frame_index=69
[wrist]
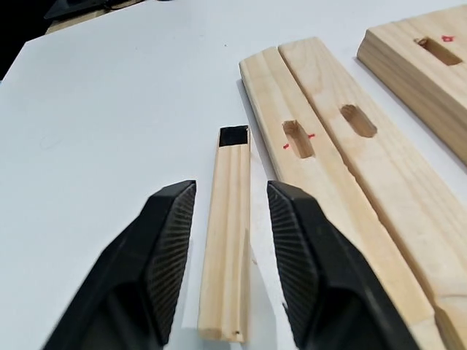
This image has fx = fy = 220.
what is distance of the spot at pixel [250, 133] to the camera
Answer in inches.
6.8
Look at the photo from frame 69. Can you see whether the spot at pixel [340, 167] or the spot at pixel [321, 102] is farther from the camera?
spot at pixel [321, 102]
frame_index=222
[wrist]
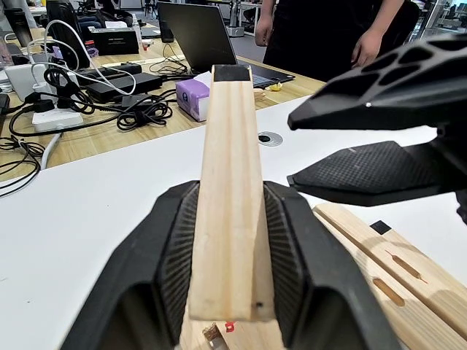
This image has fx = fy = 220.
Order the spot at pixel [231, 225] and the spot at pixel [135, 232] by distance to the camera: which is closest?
spot at pixel [135, 232]
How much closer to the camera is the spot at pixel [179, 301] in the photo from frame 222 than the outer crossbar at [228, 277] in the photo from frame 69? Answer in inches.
1.9
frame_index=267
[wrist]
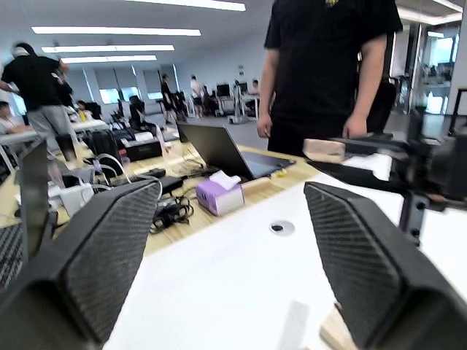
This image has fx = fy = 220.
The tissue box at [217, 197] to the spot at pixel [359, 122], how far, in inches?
26.8
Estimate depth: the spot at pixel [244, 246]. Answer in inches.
18.5
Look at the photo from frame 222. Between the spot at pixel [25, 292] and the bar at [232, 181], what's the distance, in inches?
10.9
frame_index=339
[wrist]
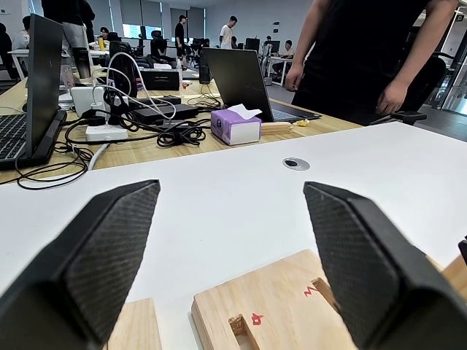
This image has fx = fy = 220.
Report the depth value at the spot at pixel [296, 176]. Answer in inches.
18.4
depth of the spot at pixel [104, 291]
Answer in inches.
2.4
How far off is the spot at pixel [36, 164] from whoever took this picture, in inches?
16.7
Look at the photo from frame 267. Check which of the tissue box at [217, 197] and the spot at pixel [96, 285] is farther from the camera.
tissue box at [217, 197]
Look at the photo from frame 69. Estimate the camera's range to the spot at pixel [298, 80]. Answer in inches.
7.0
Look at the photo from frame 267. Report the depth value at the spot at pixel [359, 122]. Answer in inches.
34.7
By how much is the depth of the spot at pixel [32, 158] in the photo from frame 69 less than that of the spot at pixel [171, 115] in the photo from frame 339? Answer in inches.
20.4
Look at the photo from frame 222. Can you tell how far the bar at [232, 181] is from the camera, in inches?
3.8
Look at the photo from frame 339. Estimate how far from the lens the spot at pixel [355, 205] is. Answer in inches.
2.6
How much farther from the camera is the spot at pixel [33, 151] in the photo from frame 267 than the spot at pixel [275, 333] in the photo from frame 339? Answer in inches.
12.0
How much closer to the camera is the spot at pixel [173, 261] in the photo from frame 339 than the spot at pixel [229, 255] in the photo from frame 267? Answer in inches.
7.4
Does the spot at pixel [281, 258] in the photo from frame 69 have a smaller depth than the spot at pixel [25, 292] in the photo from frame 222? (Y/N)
Y.
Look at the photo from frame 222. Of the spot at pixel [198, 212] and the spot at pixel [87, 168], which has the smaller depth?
spot at pixel [198, 212]
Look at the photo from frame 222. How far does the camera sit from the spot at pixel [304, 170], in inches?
4.2
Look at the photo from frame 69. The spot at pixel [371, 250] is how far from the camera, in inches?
4.0
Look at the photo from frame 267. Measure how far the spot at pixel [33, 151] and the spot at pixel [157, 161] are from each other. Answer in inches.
28.4
